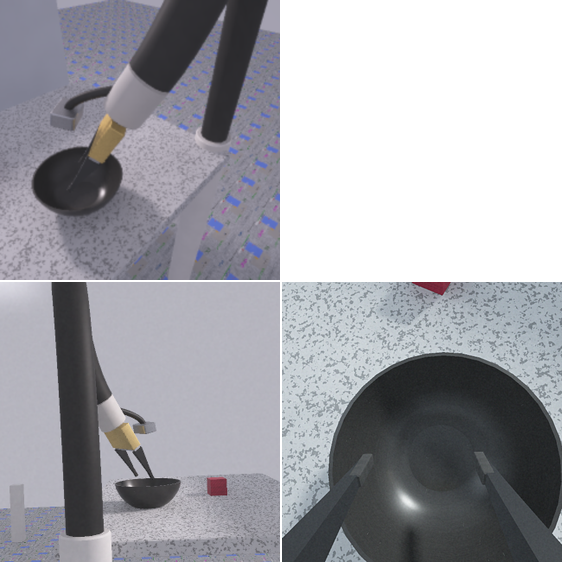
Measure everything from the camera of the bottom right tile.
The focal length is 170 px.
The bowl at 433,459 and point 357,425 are 8.1 cm apart.
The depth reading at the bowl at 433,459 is 17.2 cm.
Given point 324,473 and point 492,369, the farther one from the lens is point 324,473.
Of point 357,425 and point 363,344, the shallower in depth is point 357,425.
